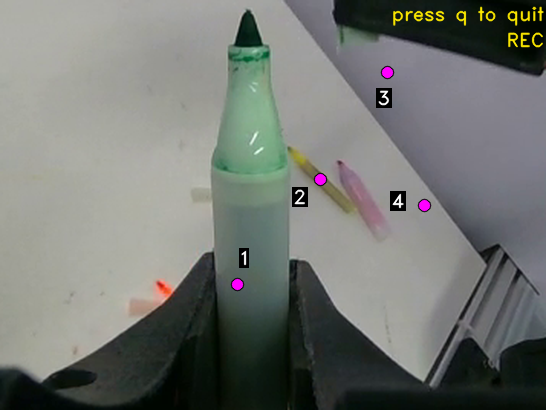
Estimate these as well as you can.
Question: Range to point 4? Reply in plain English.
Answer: Relative to the camera, point 4 sits at a depth of 30.1 inches.

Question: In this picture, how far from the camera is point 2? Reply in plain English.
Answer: Relative to the camera, point 2 sits at a depth of 25.8 inches.

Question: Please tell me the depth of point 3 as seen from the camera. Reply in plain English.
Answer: The photo places point 3 at a depth of 31.3 inches.

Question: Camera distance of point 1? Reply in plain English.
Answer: The photo places point 1 at a depth of 4.4 inches.

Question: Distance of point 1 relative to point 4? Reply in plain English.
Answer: The distance from point 4 to point 1 is 26.9 inches.

